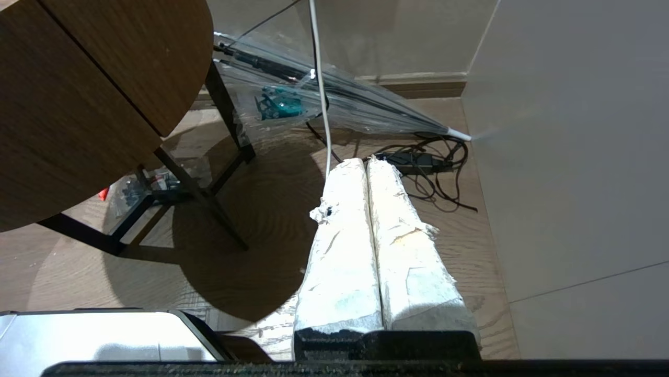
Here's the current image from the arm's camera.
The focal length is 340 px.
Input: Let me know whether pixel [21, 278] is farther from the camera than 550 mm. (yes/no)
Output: Yes.
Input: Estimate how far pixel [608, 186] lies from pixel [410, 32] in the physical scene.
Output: Roughly 477 mm.
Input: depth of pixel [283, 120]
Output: Maybe 718 mm.
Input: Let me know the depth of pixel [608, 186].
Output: Maybe 385 mm.
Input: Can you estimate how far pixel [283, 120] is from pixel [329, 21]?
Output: My estimate is 218 mm.
